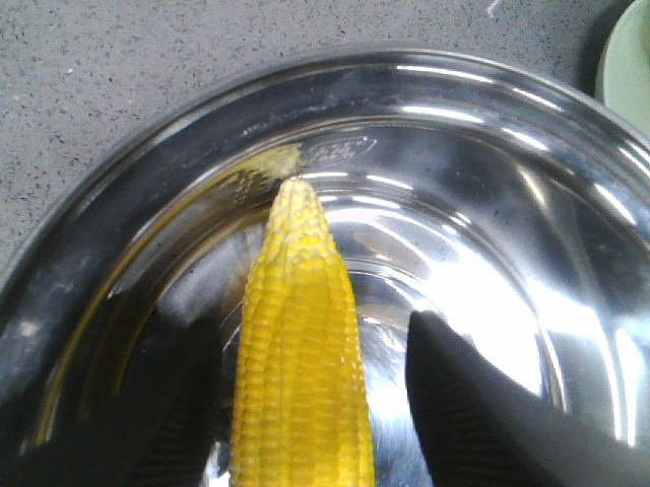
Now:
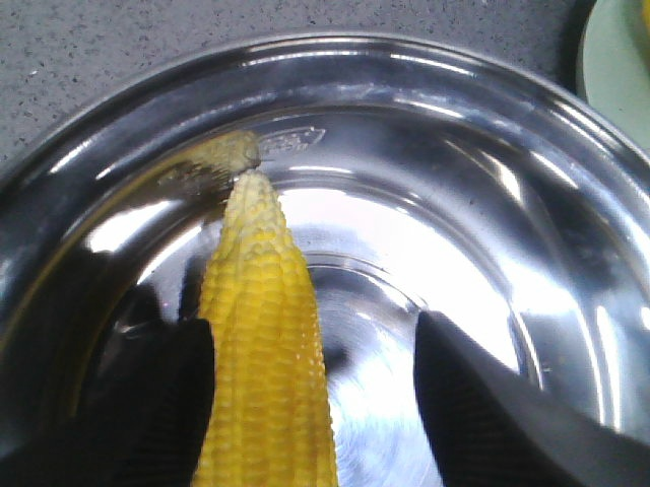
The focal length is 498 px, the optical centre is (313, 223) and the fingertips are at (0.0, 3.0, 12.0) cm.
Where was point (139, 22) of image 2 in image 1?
[175, 25]
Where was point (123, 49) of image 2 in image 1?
[159, 51]
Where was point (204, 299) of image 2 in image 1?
[251, 301]
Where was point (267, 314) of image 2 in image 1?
[314, 317]
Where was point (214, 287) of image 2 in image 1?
[262, 289]
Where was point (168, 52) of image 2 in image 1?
[202, 56]
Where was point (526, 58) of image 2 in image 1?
[550, 77]
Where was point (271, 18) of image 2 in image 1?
[303, 26]
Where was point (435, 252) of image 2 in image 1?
[465, 262]
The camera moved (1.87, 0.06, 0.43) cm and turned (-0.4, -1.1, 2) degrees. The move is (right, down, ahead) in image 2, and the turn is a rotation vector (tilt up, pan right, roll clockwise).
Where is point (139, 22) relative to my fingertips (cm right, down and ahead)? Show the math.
Match in image 1: (175, 25)
Lens distortion: small
With the camera's turn undone = (175, 25) rotated by (0.4, 1.1, -2) degrees = (178, 27)
Shift in x = 178 - 139 = 39 px
Pixels from centre = 178 - 313 = -135 px
Depth = (focal length * move right - pixels from centre * move ahead) / shift = (498 * 1.87 - (-135) * 0.43) / 39 = (931.26 - (-58.05)) / 39 = 989.31 / 39 = 25.4 cm
Right of the camera = (x - centre x) * depth / focal length = (139 - 313) * 25.4 / 498 = -8.9 cm
Down from the camera = (y - centre y) * depth / focal length = (22 - 223) * 25.4 / 498 = -10.3 cm
From the fingertips = (right, down, depth) - fingertips = (-8.9, -10.3, 25.4) - (0.0, 3.0, 12.0) = (-8.9, -13.3, 13.4) cm
If I closed now, would that point be between the fingertips? no
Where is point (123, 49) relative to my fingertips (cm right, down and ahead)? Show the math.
Match in image 1: (159, 51)
Lens distortion: small
With the camera's turn undone = (159, 51) rotated by (0.4, 1.1, -2) degrees = (163, 53)
Shift in x = 163 - 123 = 40 px
Pixels from centre = 163 - 313 = -150 px
Depth = (focal length * move right - pixels from centre * move ahead) / shift = (498 * 1.87 - (-150) * 0.43) / 40 = (931.26 - (-64.5)) / 40 = 995.76 / 40 = 24.9 cm
Right of the camera = (x - centre x) * depth / focal length = (123 - 313) * 24.9 / 498 = -9.5 cm
Down from the camera = (y - centre y) * depth / focal length = (49 - 223) * 24.9 / 498 = -8.7 cm
From the fingertips = (right, down, depth) - fingertips = (-9.5, -8.7, 24.9) - (0.0, 3.0, 12.0) = (-9.5, -11.7, 12.9) cm
If I closed now, would that point be between the fingertips? no
